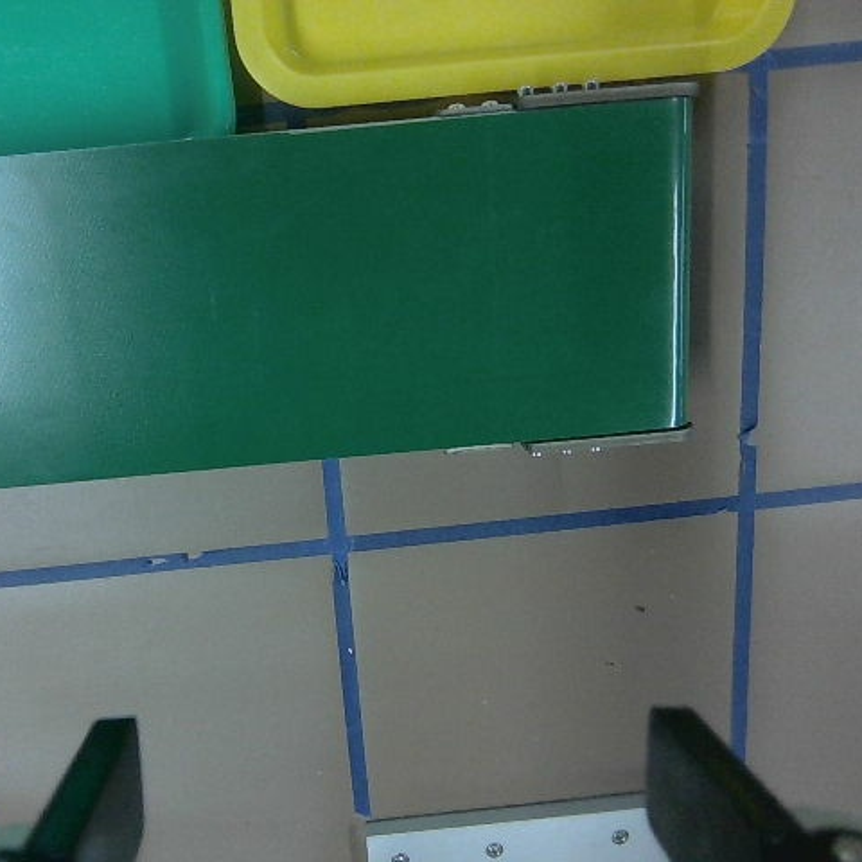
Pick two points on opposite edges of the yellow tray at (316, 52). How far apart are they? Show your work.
True span: about 24.5 cm
Opposite edges: (241, 52), (760, 52)
Apparent span = 760 - 241 = 519 px
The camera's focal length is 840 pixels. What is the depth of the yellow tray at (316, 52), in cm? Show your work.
Distance = focal length * true span / apparent span = 840 * 24.5 / 519 = 39.7 cm
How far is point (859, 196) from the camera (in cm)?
44.2
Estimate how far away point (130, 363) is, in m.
0.384
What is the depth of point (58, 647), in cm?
50.0
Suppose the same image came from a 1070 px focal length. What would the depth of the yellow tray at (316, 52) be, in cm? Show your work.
Distance = focal length * true span / apparent span = 1070 * 24.5 / 519 = 50.5 cm
